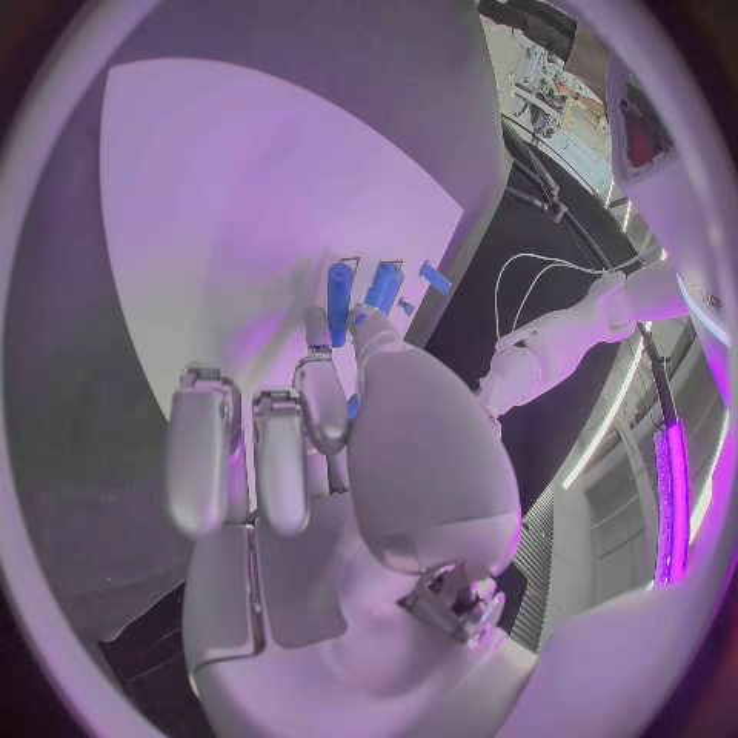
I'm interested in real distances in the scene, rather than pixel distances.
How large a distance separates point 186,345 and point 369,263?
14.1 cm

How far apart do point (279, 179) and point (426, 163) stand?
14.2cm

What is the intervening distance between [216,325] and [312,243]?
65 mm

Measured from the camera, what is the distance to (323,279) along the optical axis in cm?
13.6

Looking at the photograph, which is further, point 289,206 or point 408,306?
point 408,306

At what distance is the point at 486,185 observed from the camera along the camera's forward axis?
0.309 m

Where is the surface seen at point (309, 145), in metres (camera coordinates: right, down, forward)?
(-0.024, -0.084, 0.074)

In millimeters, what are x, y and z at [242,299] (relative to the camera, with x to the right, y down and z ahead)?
(-61, -28, 94)

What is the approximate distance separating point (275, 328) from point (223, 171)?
8.1cm

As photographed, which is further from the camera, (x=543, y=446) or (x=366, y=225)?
(x=543, y=446)

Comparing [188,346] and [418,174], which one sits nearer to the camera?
[188,346]

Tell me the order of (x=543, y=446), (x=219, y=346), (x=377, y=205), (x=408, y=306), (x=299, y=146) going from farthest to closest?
1. (x=543, y=446)
2. (x=408, y=306)
3. (x=377, y=205)
4. (x=219, y=346)
5. (x=299, y=146)

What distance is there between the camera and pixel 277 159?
68 mm

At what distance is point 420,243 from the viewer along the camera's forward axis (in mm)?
222

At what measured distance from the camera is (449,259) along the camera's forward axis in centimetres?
36.8

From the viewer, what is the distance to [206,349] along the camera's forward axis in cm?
9.0

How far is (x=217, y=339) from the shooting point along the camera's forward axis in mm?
93

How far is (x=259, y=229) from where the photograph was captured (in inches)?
3.20

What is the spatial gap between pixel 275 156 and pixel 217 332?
74mm

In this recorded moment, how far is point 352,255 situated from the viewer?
14.5 cm

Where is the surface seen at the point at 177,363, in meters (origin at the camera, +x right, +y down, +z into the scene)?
(-0.091, -0.002, 0.079)

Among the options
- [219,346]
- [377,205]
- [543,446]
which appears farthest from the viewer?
[543,446]

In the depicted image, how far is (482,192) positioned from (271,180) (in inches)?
16.41
